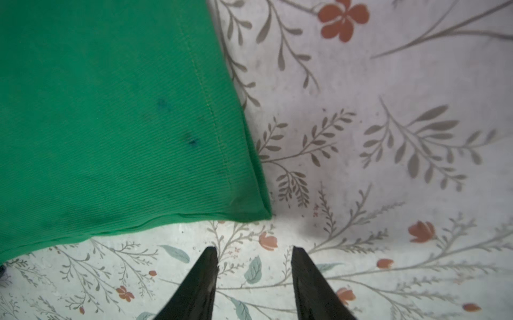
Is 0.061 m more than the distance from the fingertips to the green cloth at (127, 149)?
No
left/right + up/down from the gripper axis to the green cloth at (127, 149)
Left: 0.078 m, then up: 0.041 m
